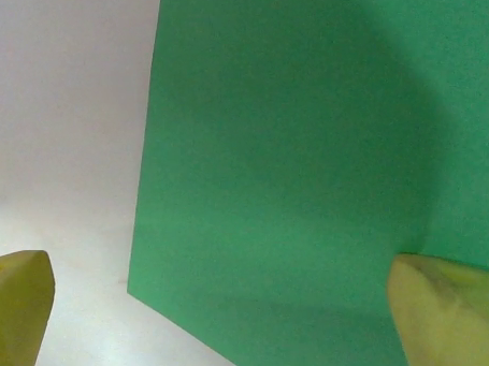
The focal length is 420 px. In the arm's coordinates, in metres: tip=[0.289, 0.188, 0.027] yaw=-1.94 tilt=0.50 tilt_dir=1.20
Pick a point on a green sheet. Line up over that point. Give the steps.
Green sheet: pixel (329, 79)
Going straight down, the gripper lands at: (254, 231)
Gap right in the picture: about 0.014 m
Gap up in the picture: about 0.043 m
Picture right, in the arm's axes = (cos(yaw), sin(yaw)) = (cos(-1.94), sin(-1.94)) = (-0.361, -0.933)
Picture up, in the arm's axes = (-sin(yaw), cos(yaw)) = (0.933, -0.361)
Move = gap right * picture right + gap up * picture up = 0.014 * (-0.361, -0.933) + 0.043 * (0.933, -0.361) = (0.035, -0.029) m
Target = tip + move = (0.289, 0.188) + (0.035, -0.029) = (0.324, 0.159) m
Distance to move = sqrt(0.035^2 + (-0.029)^2) = 0.045 m
Lined up before moving (within 0.02 m)? 0.045 >= 0.02, so no
